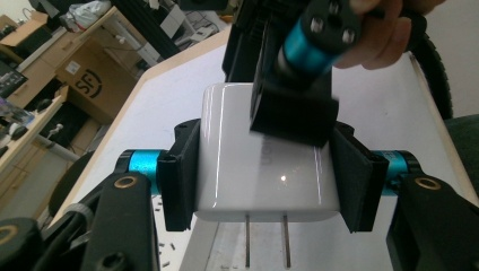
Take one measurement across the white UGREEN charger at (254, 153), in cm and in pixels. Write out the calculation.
Physical size ≈ 5.0 cm
Opposite edges: (200, 153), (329, 153)
Size in pixels = 329 - 200 = 129 px
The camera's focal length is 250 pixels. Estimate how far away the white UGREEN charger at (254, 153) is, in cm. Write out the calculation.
Distance = focal length * physical size / size in pixels = 250 * 5.0 / 129 = 9.7 cm
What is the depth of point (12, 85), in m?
1.45
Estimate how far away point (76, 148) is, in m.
2.36
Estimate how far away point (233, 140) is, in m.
0.10
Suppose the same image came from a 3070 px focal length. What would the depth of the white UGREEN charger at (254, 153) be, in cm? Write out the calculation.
Distance = focal length * physical size / size in pixels = 3070 * 5.0 / 129 = 119.0 cm
